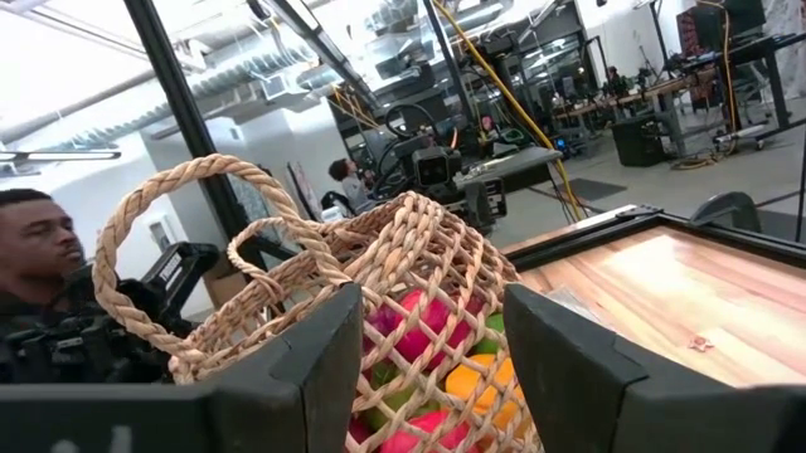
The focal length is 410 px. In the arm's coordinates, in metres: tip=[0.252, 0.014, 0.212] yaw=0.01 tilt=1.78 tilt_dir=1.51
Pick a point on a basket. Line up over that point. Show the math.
Basket: pixel (432, 272)
Going straight down, the gripper lands: below the image
Error right in the image: about -0.001 m
Error up in the image: about 0.166 m
Image right, in the arm's axes = (cos(yaw), sin(yaw)) = (cos(0.01), sin(0.01)) = (1.000, 0.010)
Image up, in the arm's axes = (-sin(yaw), cos(yaw)) = (-0.010, 1.000)
Move = error right * image right + error up * image up = -0.001 * (1.000, 0.010) + 0.166 * (-0.010, 1.000) = (-0.003, 0.166) m
Goal = tip + move = (0.252, 0.014) + (-0.003, 0.166) = (0.249, 0.180) m
Distance to move = sqrt((-0.003)^2 + 0.166^2) = 0.166 m
Lined up to begin with (within 0.02 m)? 0.166 >= 0.02, so no
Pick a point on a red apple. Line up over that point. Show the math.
Red apple: pixel (412, 345)
Going straight down, the gripper lands: below the image
Error right in the image: about -0.028 m
Error up in the image: about 0.135 m
Image right, in the arm's axes = (cos(yaw), sin(yaw)) = (cos(0.01), sin(0.01)) = (1.000, 0.010)
Image up, in the arm's axes = (-sin(yaw), cos(yaw)) = (-0.010, 1.000)
Move = error right * image right + error up * image up = -0.028 * (1.000, 0.010) + 0.135 * (-0.010, 1.000) = (-0.029, 0.135) m
Goal = tip + move = (0.252, 0.014) + (-0.029, 0.135) = (0.223, 0.149) m
Distance to move = sqrt((-0.029)^2 + 0.135^2) = 0.138 m
Lined up to begin with (within 0.02 m)? 0.138 >= 0.02, so no
